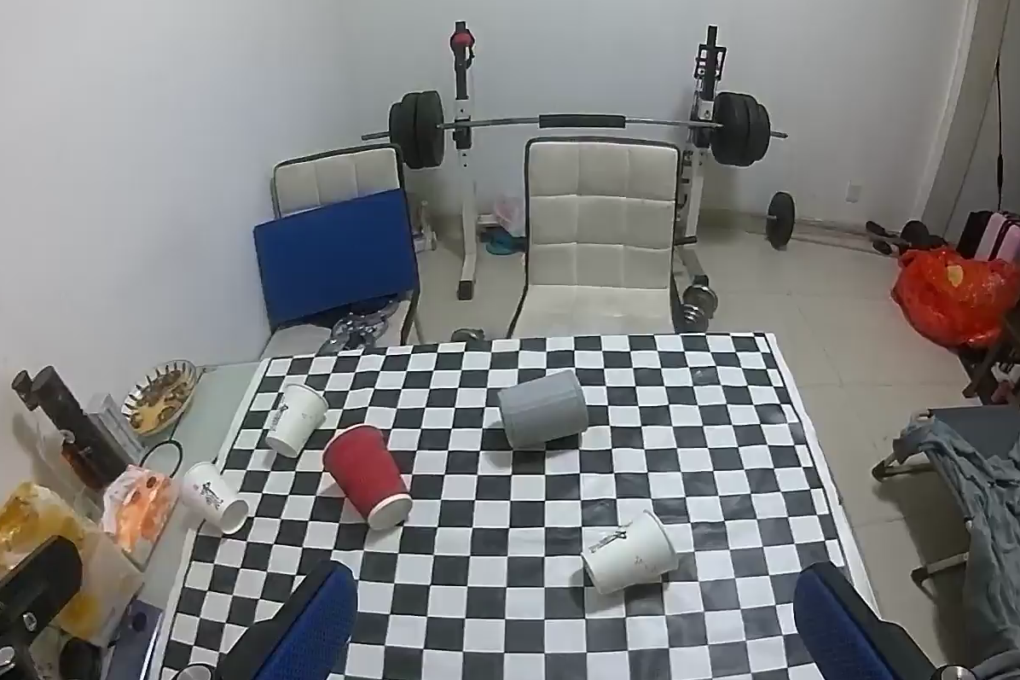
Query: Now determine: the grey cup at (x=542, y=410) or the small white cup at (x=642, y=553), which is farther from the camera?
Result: That would be the grey cup.
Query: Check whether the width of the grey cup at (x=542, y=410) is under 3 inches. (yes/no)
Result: No.
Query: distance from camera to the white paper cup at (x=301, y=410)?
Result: I'd estimate 26.5 inches.
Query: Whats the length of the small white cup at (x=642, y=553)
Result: Roughly 3.7 inches at its longest.
